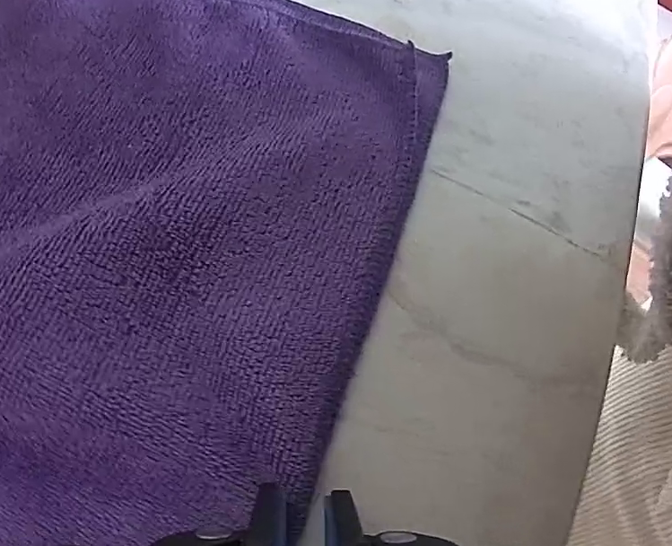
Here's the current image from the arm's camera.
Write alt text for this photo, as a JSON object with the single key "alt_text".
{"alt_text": "A purple cloth lies on a pale, veined marble-look surface, with the two dark tips of a gripper at the bottom edge."}
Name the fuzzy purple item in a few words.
a towel or cleaning cloth
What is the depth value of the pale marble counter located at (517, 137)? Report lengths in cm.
24.9 cm
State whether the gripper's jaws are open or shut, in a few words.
slightly open
